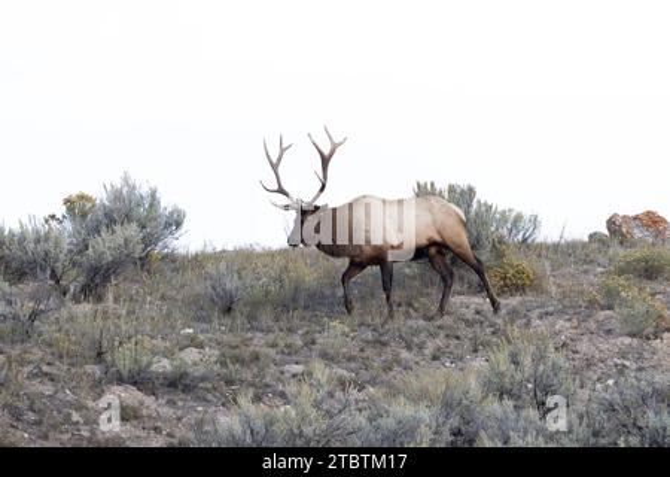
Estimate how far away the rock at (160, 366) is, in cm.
1907.8
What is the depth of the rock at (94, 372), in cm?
1823.4
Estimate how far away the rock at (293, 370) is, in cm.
2000.0
